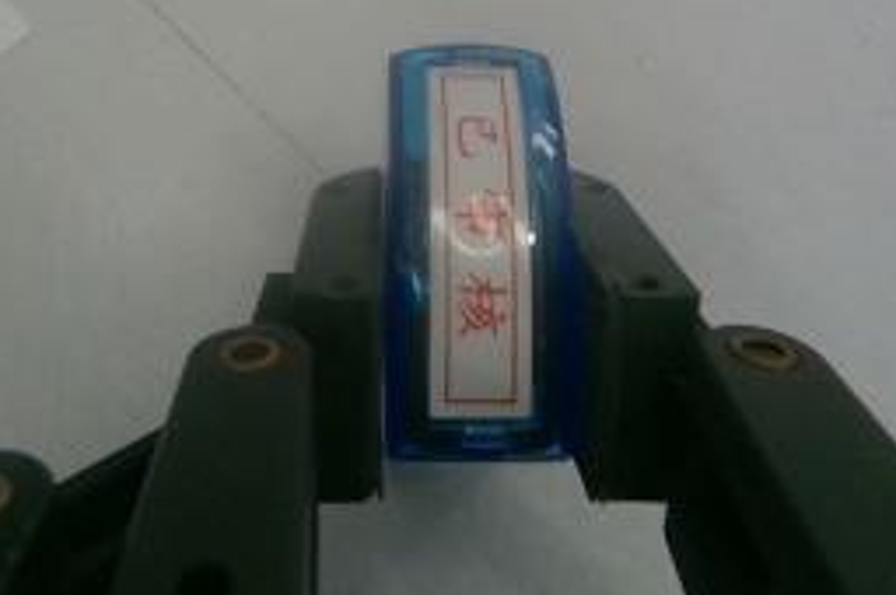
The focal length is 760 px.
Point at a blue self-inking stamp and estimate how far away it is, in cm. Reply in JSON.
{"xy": [481, 257], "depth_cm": 8.7}
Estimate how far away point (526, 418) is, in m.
0.087
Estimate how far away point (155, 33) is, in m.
0.150
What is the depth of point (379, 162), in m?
0.142
